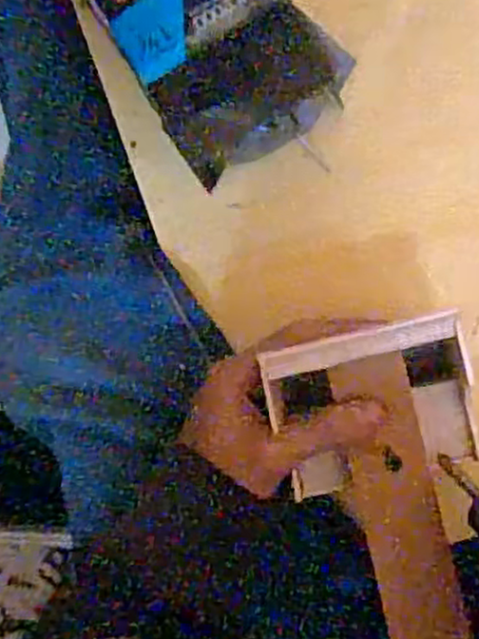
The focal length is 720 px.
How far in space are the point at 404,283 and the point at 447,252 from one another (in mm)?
33

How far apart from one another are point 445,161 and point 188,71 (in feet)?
0.546

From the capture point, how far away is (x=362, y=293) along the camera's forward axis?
17.47 inches

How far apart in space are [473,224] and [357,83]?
0.116 metres

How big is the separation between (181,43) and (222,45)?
0.023 meters

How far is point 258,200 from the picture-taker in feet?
1.463

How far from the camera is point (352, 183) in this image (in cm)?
44.7

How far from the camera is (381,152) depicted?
0.445 m

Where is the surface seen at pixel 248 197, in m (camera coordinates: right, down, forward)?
(0.006, -0.076, 0.445)

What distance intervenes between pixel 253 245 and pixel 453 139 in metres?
0.142

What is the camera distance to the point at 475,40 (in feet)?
1.422

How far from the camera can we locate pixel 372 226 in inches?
17.54

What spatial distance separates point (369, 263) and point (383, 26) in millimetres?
152

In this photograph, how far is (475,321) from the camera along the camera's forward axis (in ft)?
1.403

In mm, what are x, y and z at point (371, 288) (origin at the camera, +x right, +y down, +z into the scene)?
(82, -20, 444)

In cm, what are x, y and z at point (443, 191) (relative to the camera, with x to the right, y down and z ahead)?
(12.7, -8.0, 43.7)

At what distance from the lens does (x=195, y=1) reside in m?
0.386

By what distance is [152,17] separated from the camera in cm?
38.8
